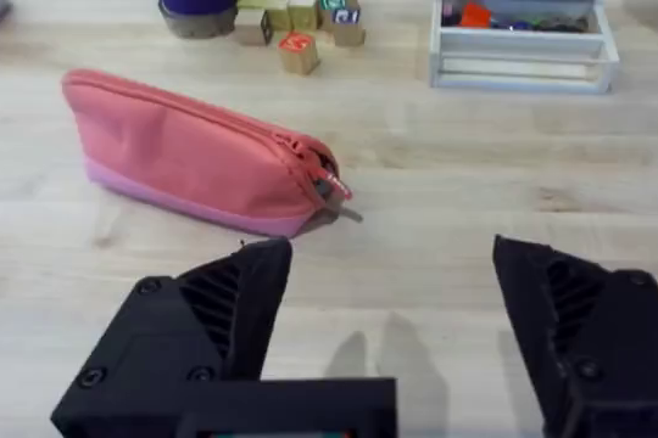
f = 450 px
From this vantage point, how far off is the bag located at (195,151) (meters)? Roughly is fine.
0.33
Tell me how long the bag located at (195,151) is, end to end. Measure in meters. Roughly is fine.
0.22
